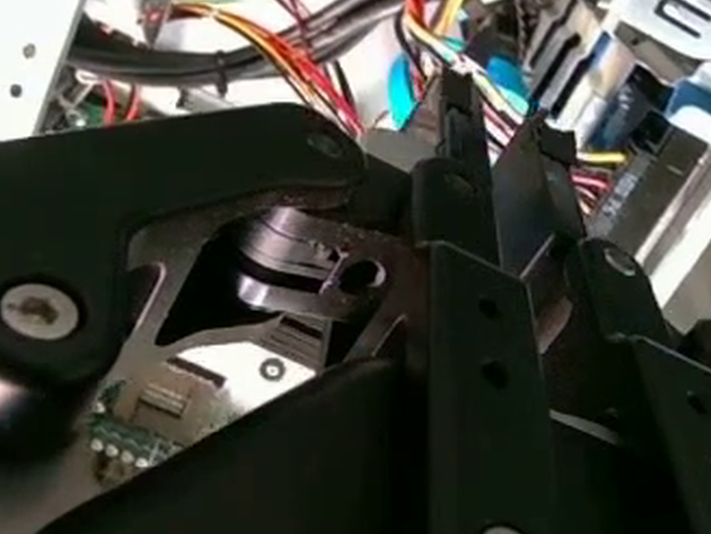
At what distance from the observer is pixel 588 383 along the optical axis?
0.107 metres

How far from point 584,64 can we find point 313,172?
14.7 cm

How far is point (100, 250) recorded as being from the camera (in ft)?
0.261

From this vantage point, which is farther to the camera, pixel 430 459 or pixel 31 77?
pixel 31 77

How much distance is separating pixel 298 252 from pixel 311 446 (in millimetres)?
42

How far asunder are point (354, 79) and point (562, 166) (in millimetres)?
194

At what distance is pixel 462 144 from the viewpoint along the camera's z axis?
136mm

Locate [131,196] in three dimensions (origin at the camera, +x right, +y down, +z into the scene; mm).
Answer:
(-22, -7, 87)

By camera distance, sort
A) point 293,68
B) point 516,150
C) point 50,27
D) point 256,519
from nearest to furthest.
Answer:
point 256,519
point 516,150
point 50,27
point 293,68

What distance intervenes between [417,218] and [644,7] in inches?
3.51

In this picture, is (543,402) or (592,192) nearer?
(543,402)

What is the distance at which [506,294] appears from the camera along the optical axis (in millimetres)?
96

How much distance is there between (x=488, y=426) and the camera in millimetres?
76

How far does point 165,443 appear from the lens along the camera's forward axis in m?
0.424

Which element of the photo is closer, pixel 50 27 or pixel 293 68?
pixel 50 27

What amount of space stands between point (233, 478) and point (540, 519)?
0.081 feet

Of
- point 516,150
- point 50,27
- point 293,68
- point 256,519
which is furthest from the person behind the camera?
point 293,68

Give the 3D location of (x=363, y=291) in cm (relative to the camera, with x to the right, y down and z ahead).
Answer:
(0.1, 0.3, 11.4)

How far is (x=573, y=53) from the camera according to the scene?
24.5 centimetres

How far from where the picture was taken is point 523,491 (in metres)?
0.071

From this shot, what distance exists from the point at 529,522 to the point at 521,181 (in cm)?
8.9

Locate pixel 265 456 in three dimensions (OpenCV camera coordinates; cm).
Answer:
(-0.7, 1.6, 7.4)

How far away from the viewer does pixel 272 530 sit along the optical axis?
68mm
